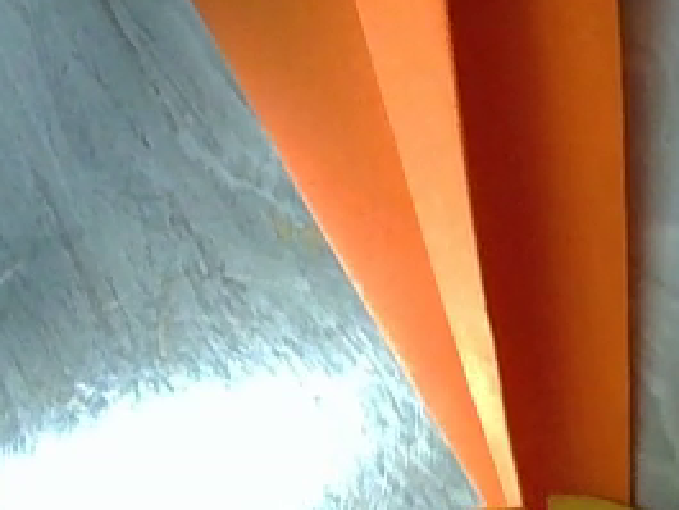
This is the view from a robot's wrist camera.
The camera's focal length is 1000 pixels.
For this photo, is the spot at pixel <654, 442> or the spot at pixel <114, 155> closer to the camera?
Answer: Pretty sure it's the spot at pixel <654, 442>.
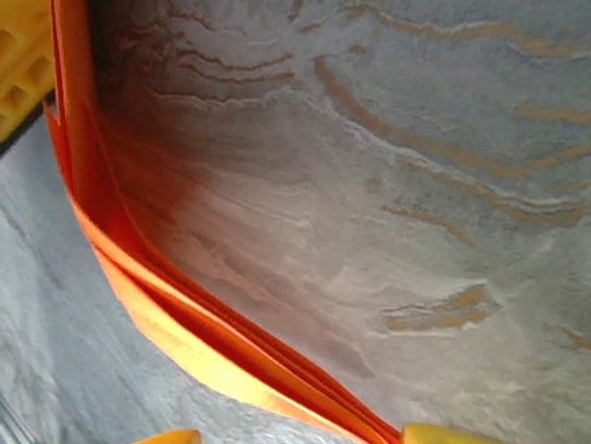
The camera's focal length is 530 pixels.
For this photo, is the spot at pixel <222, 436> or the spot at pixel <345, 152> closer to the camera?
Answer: Pretty sure it's the spot at pixel <345, 152>.
